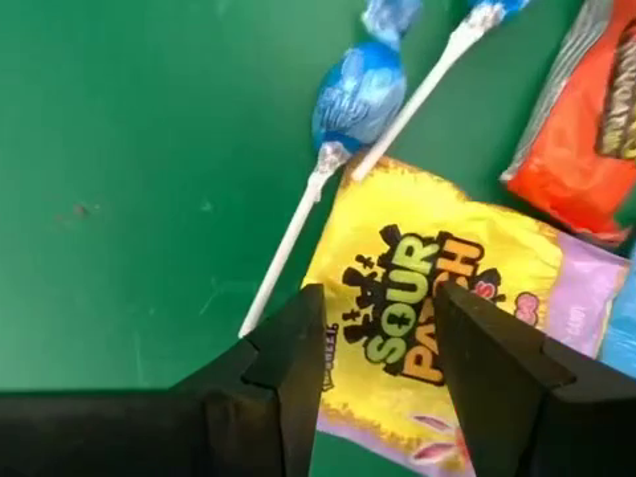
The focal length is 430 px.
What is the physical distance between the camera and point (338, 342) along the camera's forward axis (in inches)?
4.15

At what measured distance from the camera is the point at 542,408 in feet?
0.193

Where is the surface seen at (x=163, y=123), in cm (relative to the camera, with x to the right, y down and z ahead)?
(-3.8, -2.8, 10.8)

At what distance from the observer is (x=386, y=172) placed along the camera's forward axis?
10.4 cm

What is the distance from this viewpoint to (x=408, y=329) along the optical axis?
104 mm

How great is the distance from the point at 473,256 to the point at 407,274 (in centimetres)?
1.7

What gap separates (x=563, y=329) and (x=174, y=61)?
11.5cm

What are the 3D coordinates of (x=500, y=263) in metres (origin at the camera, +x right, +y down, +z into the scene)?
(0.044, 0.006, 0.102)

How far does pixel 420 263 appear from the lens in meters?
0.103

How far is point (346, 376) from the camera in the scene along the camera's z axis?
10.7cm

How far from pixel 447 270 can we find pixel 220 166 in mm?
62

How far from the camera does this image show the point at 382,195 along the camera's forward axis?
0.104 metres

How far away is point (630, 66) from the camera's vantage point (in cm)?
9.4

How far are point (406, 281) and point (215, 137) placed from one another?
59 millimetres

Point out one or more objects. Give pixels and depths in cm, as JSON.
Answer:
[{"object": "orange packet", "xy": [616, 106], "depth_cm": 9.5}, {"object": "yellow Sour Patch packet", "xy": [408, 289], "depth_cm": 10.4}]
